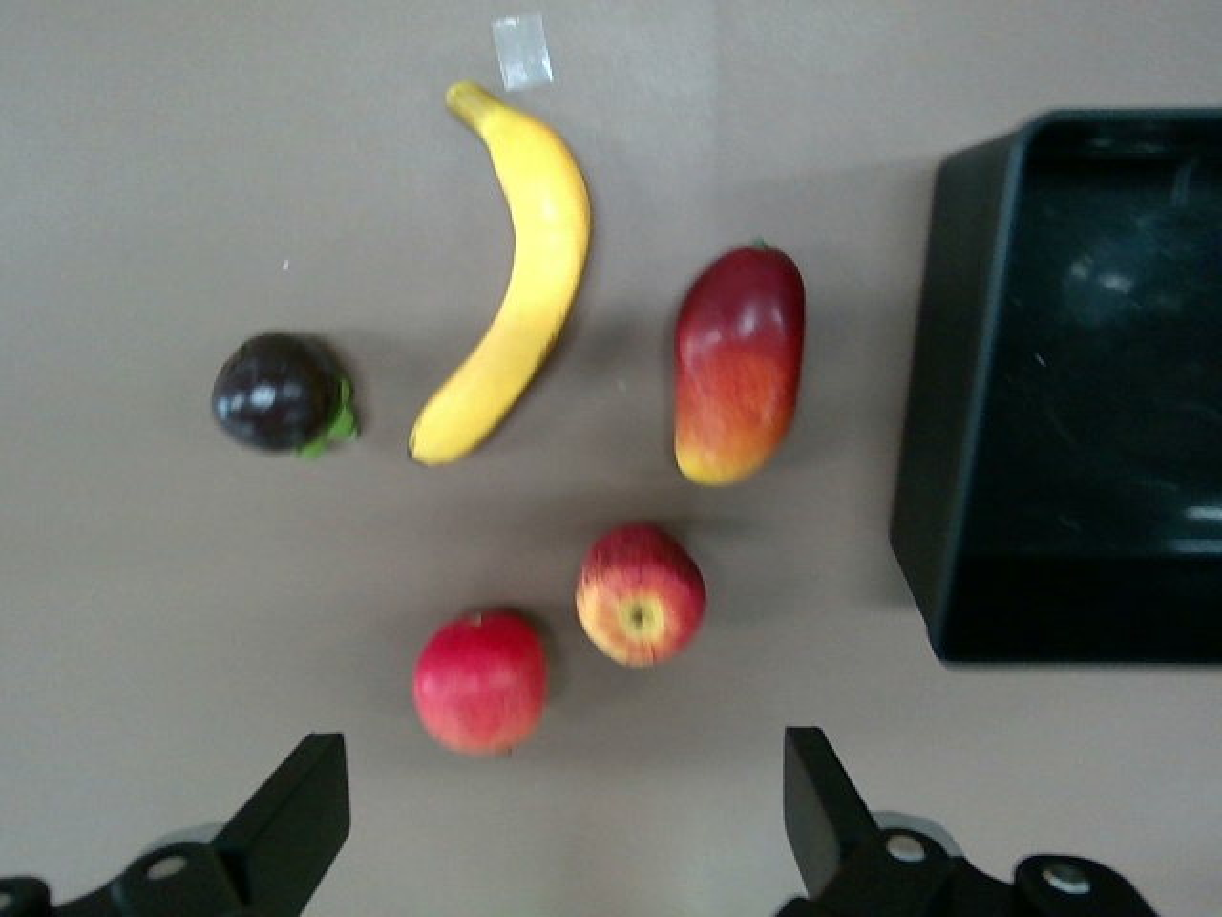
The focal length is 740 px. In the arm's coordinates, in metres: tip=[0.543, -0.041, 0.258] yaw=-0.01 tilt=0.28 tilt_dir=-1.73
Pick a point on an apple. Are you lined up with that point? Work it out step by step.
Apple: pixel (638, 583)
Where the gripper would land: (616, 408)
Error right in the picture ≈ 0.012 m
Error up in the picture ≈ -0.077 m
Picture right, in the arm's axes = (cos(yaw), sin(yaw)) = (cos(-0.01), sin(-0.01)) = (1.000, -0.010)
Picture up, in the arm's axes = (-sin(yaw), cos(yaw)) = (0.010, 1.000)
Move = error right · picture right + error up · picture up = 0.012 · (1.000, -0.010) + (-0.077) · (0.010, 1.000) = (0.011, -0.077) m
New position = tip + move = (0.543, -0.041) + (0.011, -0.077) = (0.554, -0.118) m
Length of the move = √(0.011² + (-0.077)²) = 0.078 m
Lined up (within 0.02 m)? 0.078 ≥ 0.02, so no
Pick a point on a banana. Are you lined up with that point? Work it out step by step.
Banana: pixel (531, 161)
Where the gripper would land: (616, 408)
Error right in the picture ≈ -0.034 m
Error up in the picture ≈ 0.128 m
Picture right, in the arm's axes = (cos(yaw), sin(yaw)) = (cos(-0.01), sin(-0.01)) = (1.000, -0.010)
Picture up, in the arm's axes = (-sin(yaw), cos(yaw)) = (0.010, 1.000)
Move = error right · picture right + error up · picture up = -0.034 · (1.000, -0.010) + 0.128 · (0.010, 1.000) = (-0.033, 0.128) m
New position = tip + move = (0.543, -0.041) + (-0.033, 0.128) = (0.510, 0.087) m
Length of the move = √((-0.033)² + 0.128²) = 0.132 m
Lined up (within 0.02 m)? 0.132 ≥ 0.02, so no
